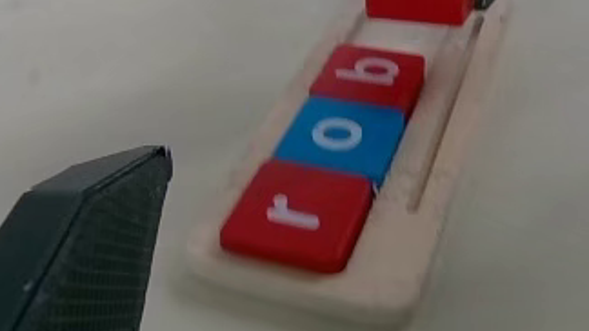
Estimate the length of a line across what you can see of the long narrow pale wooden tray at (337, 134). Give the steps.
Real span ≈ 6.5 cm
Endpoints: (272, 113), (458, 174)
Apparent span = √((458 - 272)² + (174 - 113)²) = 196 px
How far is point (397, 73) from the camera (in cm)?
25.4
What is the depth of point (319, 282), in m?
0.184
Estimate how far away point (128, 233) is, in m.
0.086
